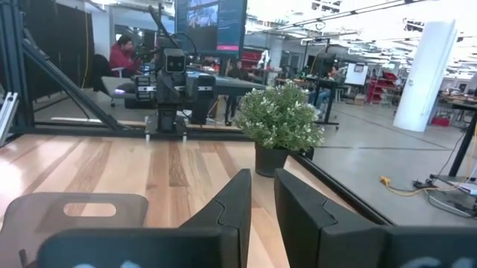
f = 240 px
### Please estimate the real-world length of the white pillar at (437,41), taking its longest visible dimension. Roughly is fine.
209cm

